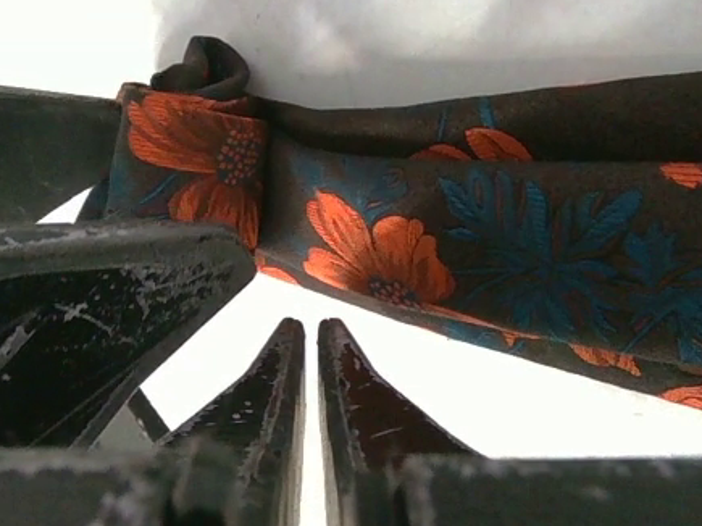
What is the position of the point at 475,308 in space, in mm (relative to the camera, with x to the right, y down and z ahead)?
(22, 8, 125)

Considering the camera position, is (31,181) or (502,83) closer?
(502,83)

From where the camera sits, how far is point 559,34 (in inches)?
4.42

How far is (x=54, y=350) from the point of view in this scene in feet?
0.342

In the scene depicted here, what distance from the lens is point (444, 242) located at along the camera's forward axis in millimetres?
125

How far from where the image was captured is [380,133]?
137 mm

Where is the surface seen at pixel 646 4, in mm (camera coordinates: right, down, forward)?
(43, -38, 102)

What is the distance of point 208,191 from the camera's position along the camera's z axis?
5.60 inches

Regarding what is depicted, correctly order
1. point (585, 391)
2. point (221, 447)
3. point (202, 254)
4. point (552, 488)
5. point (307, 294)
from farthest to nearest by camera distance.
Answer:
1. point (307, 294)
2. point (585, 391)
3. point (202, 254)
4. point (221, 447)
5. point (552, 488)

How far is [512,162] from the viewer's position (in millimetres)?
115

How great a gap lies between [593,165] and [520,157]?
0.049 feet

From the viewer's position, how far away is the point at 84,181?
6.17 inches

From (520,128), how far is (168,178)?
68 mm

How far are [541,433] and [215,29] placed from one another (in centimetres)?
11.9

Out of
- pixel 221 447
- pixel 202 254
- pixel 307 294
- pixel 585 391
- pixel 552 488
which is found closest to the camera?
pixel 552 488

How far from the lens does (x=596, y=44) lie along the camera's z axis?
10.9 cm

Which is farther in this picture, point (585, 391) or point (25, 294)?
point (585, 391)

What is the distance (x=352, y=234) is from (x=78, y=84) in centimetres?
13.1

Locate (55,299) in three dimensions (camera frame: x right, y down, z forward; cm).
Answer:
(-4.4, 0.5, 10.0)

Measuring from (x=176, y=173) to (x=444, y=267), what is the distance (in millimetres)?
56

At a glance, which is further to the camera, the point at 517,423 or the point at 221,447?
the point at 517,423

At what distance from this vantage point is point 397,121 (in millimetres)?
134
